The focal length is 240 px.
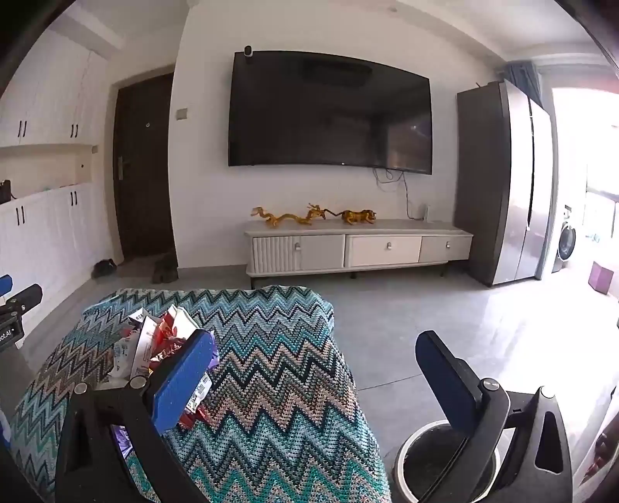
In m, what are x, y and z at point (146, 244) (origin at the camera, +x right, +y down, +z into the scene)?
(-1.807, -0.201, 2.129)

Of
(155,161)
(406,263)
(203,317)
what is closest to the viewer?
(203,317)

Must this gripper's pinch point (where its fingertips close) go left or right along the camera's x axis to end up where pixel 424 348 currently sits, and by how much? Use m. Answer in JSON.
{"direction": "right", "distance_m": 0.049}

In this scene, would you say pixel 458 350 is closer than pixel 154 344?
No

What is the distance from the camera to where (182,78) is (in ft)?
3.926

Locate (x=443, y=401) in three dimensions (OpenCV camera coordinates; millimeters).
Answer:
(52, 55, 73)

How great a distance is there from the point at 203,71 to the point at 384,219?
6.130ft

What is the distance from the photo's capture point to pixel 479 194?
162.7 centimetres

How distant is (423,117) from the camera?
1.537m

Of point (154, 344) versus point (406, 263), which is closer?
point (154, 344)

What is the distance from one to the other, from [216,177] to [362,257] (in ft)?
3.841

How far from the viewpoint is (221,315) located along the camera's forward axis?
470mm

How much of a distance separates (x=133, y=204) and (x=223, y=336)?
2464mm

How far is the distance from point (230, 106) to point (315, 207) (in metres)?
0.951

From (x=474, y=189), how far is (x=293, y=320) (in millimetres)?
2028

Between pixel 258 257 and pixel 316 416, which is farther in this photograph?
pixel 258 257

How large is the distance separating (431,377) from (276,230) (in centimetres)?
144.6

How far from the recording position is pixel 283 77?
4.231 feet

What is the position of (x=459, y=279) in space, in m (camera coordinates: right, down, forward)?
(1.225, 0.140, 1.738)

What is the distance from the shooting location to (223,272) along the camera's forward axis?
1719 mm

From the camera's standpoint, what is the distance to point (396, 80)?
140.5 cm

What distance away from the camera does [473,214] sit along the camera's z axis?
172.7 cm

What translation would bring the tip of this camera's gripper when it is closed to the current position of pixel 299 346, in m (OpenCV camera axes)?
(-0.026, 0.106, 0.263)

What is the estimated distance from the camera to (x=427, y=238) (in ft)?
5.422

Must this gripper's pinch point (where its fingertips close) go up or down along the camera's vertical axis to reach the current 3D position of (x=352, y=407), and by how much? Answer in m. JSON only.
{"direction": "down", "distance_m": 0.155}

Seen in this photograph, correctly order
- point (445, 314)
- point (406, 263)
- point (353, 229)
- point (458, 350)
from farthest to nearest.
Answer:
point (406, 263), point (353, 229), point (445, 314), point (458, 350)

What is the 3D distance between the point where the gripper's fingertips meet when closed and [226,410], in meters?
0.234
